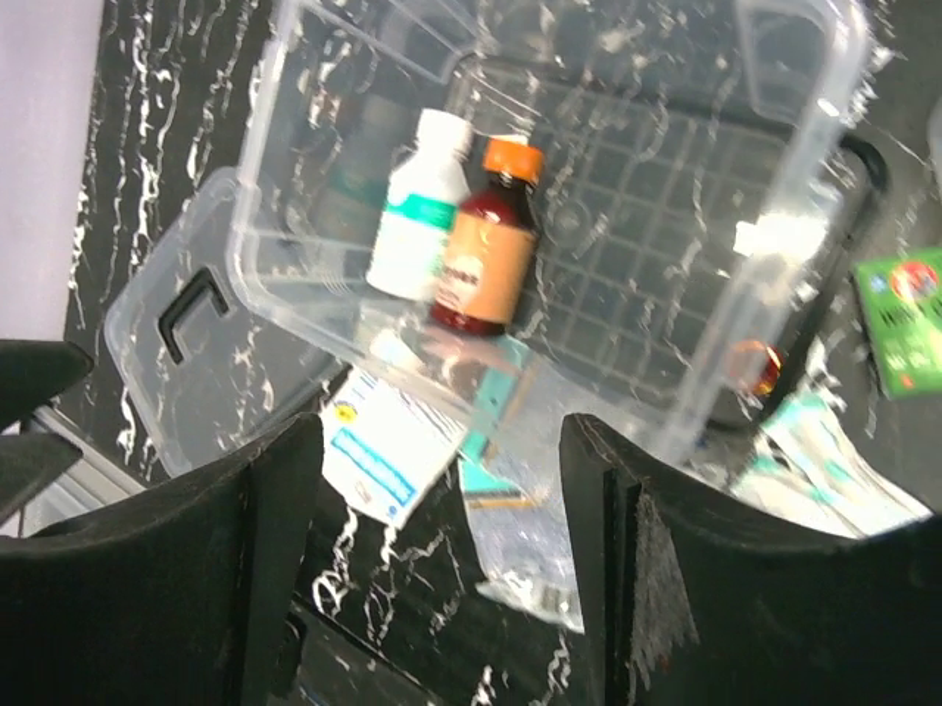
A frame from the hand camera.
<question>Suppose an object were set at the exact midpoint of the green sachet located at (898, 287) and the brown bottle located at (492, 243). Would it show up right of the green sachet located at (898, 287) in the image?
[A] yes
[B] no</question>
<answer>[B]</answer>
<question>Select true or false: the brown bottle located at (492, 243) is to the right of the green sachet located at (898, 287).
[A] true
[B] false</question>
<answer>[B]</answer>
